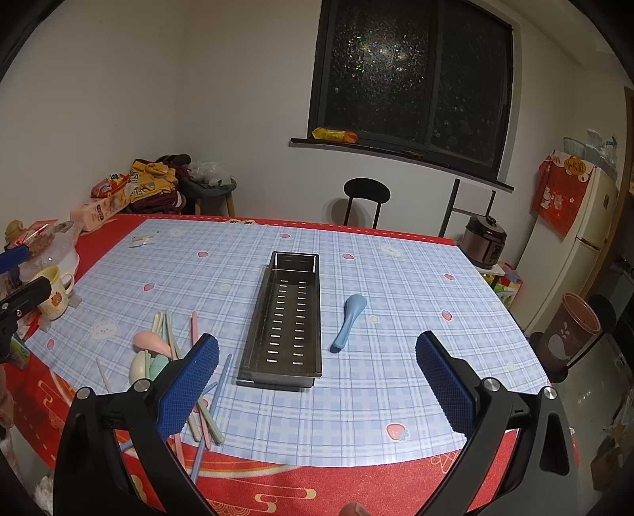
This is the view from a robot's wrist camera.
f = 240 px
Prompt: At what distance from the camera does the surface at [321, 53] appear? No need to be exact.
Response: 100 centimetres.

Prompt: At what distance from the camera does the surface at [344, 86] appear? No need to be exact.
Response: 115 centimetres.

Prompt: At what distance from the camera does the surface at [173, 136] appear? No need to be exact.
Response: 118 centimetres.

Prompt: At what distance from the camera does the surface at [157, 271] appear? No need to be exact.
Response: 47 centimetres.

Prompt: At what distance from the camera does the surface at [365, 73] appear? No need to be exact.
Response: 110 centimetres.

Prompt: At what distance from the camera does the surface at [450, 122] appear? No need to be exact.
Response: 124 centimetres.

